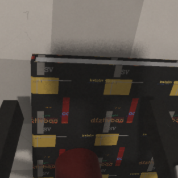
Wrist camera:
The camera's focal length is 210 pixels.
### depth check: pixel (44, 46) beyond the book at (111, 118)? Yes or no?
No.

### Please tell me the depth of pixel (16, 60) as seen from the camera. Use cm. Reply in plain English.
Seen from the camera, pixel (16, 60) lies at a depth of 13.5 centimeters.

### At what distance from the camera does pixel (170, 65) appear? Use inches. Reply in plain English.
The camera sees pixel (170, 65) at a depth of 5.8 inches.

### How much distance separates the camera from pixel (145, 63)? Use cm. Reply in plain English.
Along the camera's viewing axis, pixel (145, 63) is 14.7 centimeters out.

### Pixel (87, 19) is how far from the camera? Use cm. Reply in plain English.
Pixel (87, 19) is at a depth of 12.7 centimeters.

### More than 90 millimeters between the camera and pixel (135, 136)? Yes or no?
Yes.

